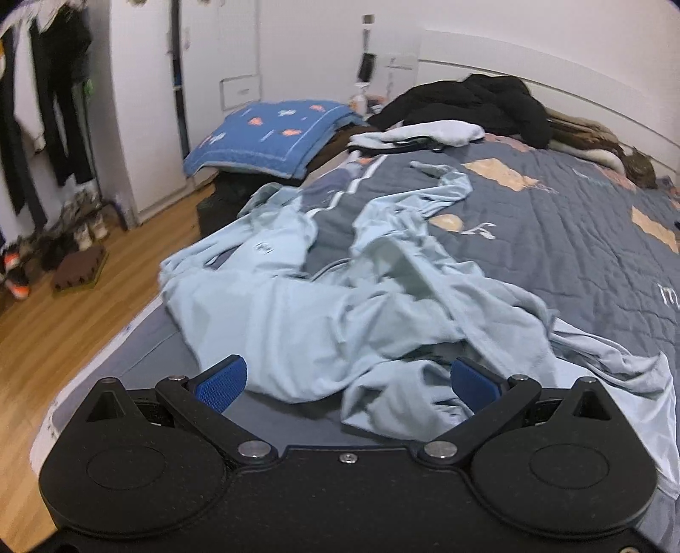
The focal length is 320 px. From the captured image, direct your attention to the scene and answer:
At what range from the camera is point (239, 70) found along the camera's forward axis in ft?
5.505

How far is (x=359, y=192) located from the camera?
564mm

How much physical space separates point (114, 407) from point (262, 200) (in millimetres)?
411

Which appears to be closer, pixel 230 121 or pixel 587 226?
pixel 587 226

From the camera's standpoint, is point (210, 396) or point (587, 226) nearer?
point (210, 396)

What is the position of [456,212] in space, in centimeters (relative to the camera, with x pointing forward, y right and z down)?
(51.7, 18.7, -11.6)

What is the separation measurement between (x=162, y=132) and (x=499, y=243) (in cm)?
167.9

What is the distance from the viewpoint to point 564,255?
0.413 m

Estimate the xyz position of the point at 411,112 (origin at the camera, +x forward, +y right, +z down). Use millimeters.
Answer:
(1293, 290, -764)

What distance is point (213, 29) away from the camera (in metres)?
1.291

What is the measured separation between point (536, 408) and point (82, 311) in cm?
138.6

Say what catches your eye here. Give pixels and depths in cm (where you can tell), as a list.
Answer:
- bed [574,238]: 46.5 cm
- crumpled light blue garment [323,306]

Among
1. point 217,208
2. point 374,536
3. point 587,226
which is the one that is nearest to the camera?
point 374,536

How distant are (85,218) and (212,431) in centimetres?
177.8

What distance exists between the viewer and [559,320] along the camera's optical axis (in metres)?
0.296

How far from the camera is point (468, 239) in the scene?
0.434 m

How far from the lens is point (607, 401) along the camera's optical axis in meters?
0.065

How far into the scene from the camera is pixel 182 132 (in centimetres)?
147.1
